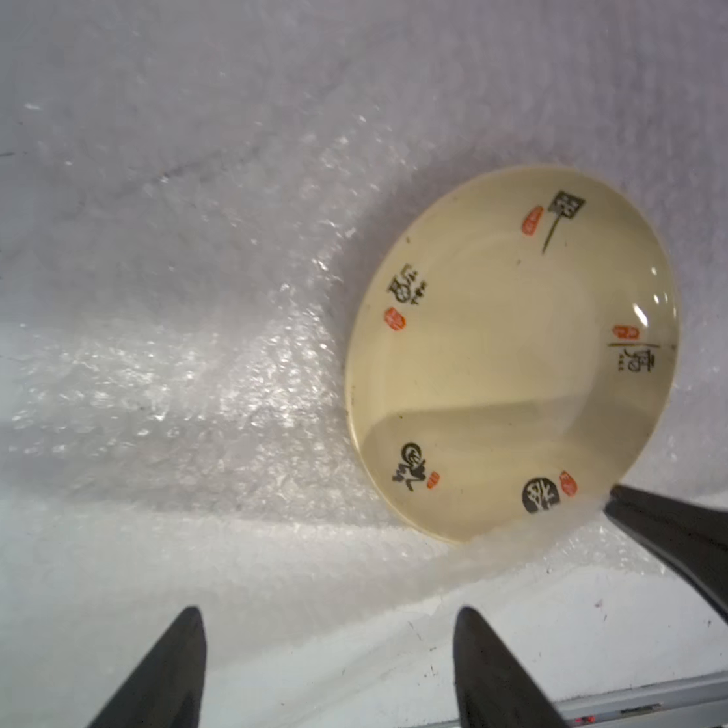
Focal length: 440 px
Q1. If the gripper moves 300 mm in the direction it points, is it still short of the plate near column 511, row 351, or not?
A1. No

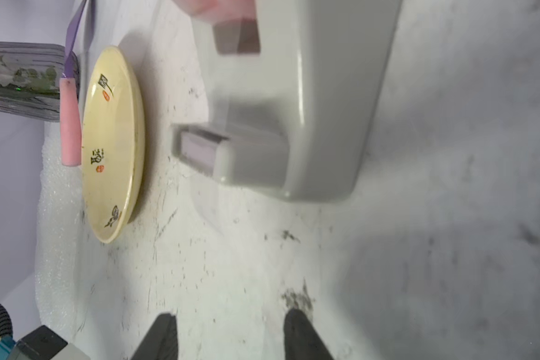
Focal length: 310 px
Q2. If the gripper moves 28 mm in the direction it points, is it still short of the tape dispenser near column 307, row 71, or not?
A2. No

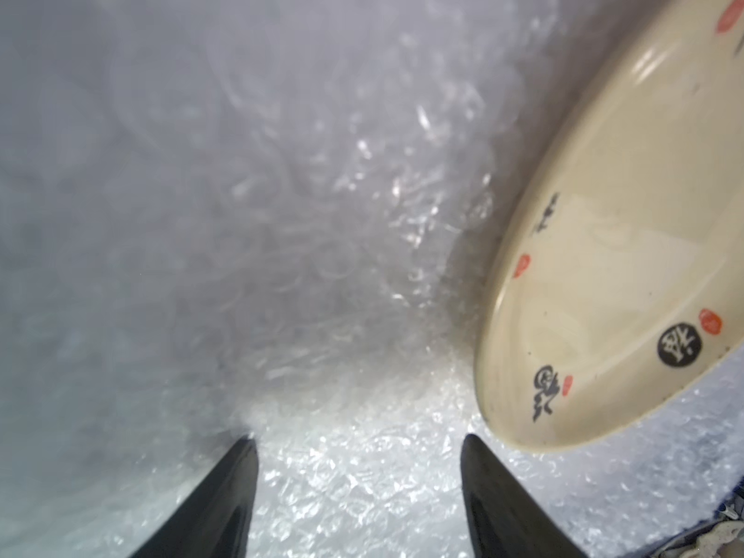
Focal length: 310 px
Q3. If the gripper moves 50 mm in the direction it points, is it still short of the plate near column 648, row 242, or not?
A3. No

